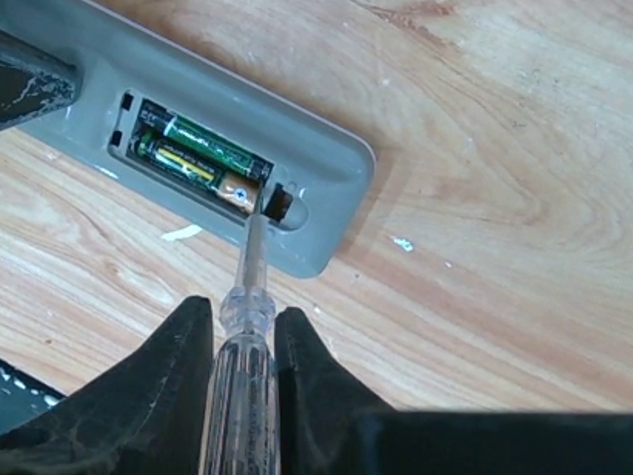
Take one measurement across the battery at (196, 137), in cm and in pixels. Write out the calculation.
Actual size ≈ 4.5 cm
Opposite edges: (141, 110), (270, 175)
Size in pixels = √((270 - 141)² + (175 - 110)²) = 144 px
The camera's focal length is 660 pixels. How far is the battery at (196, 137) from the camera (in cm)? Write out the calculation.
Depth = focal length × actual size / size in pixels = 660 × 4.5 / 144 = 20.6 cm
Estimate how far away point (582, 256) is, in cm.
19.9
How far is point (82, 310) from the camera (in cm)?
26.9
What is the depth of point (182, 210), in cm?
21.5
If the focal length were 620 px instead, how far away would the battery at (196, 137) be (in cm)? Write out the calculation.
Depth = focal length × actual size / size in pixels = 620 × 4.5 / 144 = 19.4 cm
